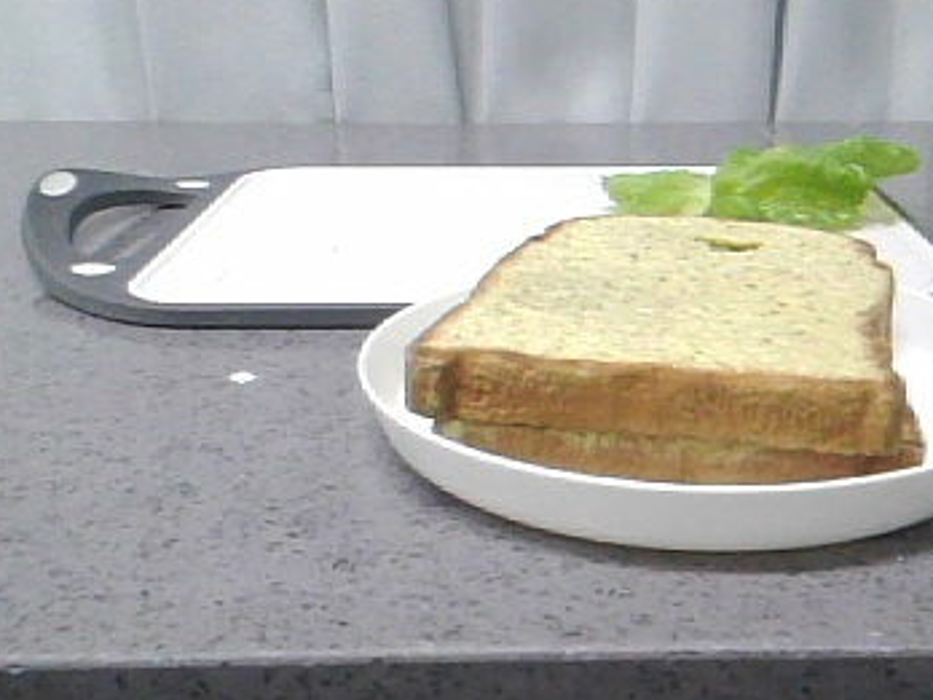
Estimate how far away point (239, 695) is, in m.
0.261
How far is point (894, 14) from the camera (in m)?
0.842
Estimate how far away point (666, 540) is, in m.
0.287
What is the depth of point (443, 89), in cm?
83.9
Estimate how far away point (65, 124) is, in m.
0.856
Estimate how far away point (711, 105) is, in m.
0.843
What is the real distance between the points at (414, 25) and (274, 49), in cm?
8.9
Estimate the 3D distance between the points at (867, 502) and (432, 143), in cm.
62.6
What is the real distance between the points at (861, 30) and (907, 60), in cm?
3.7
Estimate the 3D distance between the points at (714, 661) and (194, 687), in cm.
10.3
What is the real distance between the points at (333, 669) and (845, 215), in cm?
35.8
